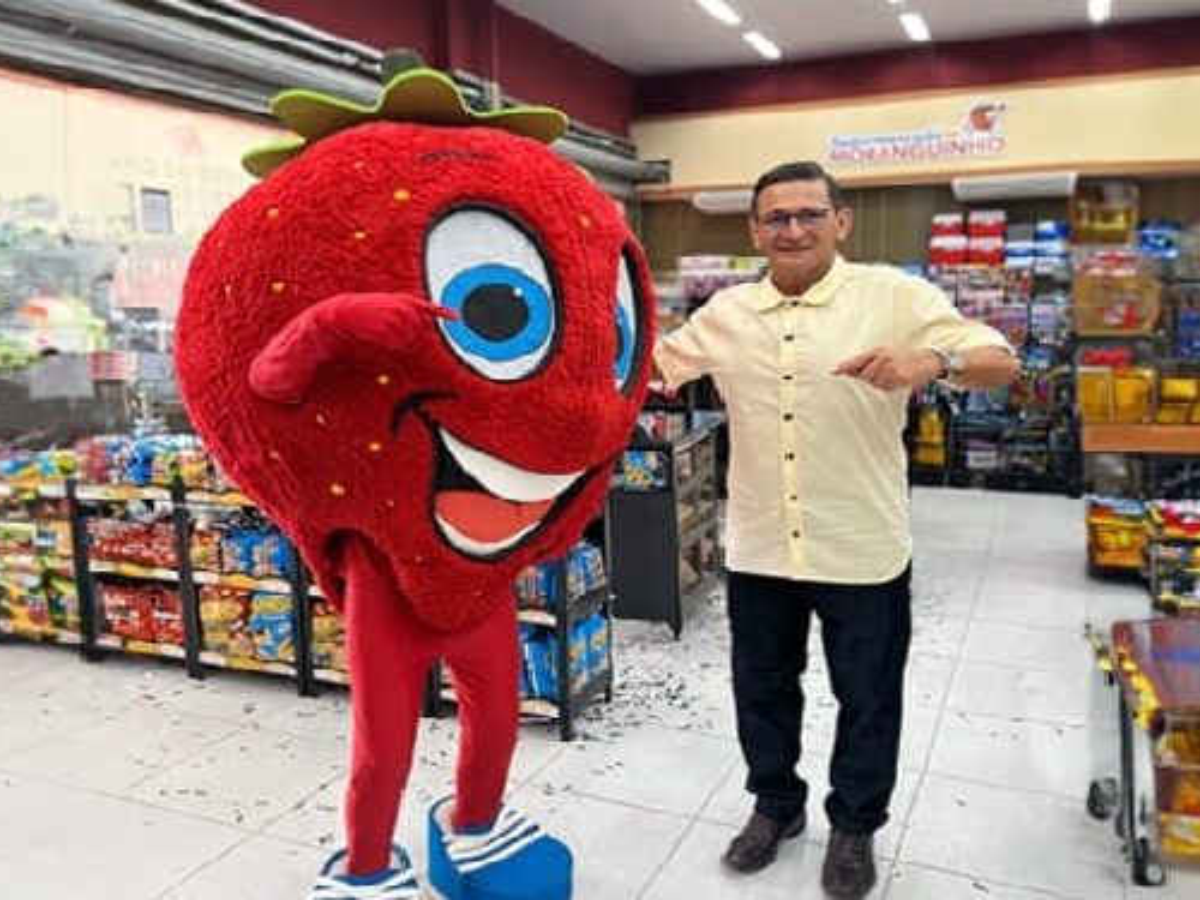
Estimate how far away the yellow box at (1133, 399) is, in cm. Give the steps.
Endpoints: (1134, 367), (1134, 423)
Physical size ≈ 25.9 cm
Apparent size = 423 - 367 = 56 px
Focal length ≈ 1110 px
Distance from the camera = focal length × physical size / apparent size = 1110 × 25.9 / 56 = 513.4 cm
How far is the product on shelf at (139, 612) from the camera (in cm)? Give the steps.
Endpoints: (96, 606), (183, 617)
Physical size ≈ 32.5 cm
Apparent size = √((183 - 96)² + (617 - 606)²) = 88 px
Distance from the camera = focal length × physical size / apparent size = 1110 × 32.5 / 88 = 409.9 cm
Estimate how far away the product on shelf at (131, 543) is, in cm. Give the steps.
Endpoints: (88, 543), (174, 543)
Physical size ≈ 32.0 cm
Apparent size = 174 - 88 = 86 px
Distance from the camera = focal length × physical size / apparent size = 1110 × 32.0 / 86 = 413.0 cm
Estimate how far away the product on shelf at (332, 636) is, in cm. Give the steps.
Endpoints: (321, 599), (325, 669)
Physical size ≈ 24.0 cm
Apparent size = √((325 - 321)² + (669 - 599)²) = 70 px
Distance from the camera = focal length × physical size / apparent size = 1110 × 24.0 / 70 = 380.6 cm
